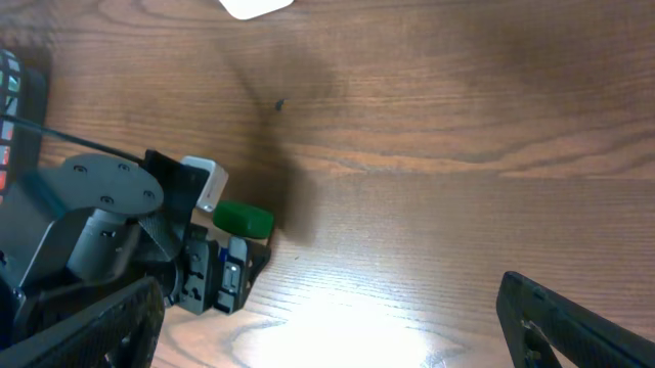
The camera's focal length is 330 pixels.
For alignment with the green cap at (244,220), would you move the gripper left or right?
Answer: Left.
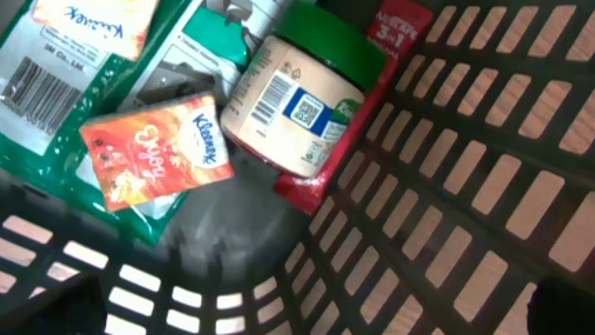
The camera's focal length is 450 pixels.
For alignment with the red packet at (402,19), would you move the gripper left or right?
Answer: Right.
